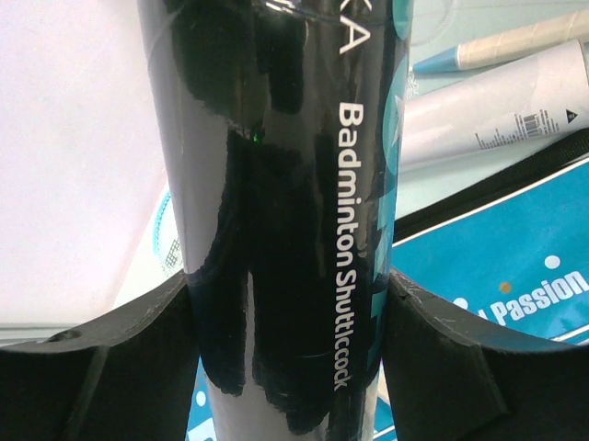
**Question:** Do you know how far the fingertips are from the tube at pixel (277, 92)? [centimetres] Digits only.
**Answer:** 9.1

